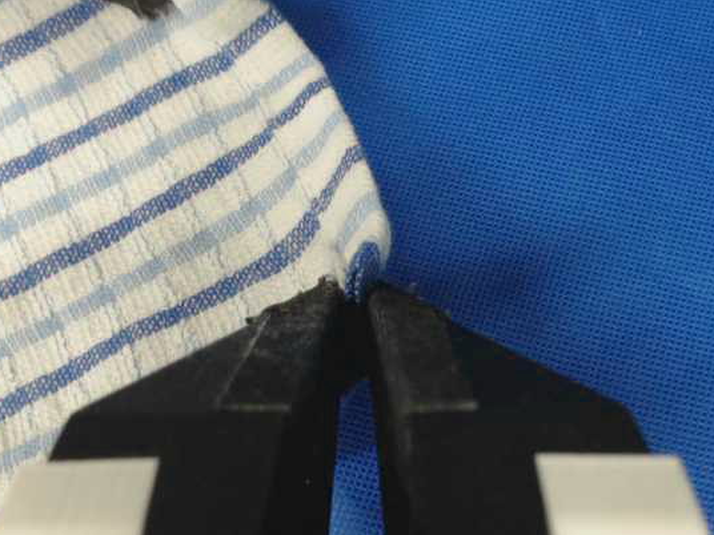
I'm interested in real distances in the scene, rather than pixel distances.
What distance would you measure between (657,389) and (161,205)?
11.7 cm

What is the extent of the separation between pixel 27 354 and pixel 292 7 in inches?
4.14

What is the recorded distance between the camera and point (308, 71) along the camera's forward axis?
0.635ft

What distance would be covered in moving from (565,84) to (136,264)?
11.1cm

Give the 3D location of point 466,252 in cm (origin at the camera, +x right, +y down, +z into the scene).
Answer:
(2.5, -0.4, 20.0)

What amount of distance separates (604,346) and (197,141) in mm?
102

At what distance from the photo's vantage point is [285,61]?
0.195 meters

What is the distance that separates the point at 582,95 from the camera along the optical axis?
210 millimetres

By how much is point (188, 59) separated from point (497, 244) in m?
0.083

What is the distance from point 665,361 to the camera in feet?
0.627

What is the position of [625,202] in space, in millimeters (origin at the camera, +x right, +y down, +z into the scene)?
(63, -15, 203)

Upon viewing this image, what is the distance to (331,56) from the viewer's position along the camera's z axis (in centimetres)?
21.4

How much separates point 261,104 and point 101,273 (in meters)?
0.052

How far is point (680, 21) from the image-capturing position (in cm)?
21.7

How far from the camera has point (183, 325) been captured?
7.46 inches

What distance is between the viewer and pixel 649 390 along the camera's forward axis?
189 mm

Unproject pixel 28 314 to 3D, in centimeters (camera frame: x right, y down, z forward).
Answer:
(-7.2, 1.0, 19.0)

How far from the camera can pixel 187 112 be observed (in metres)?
0.197
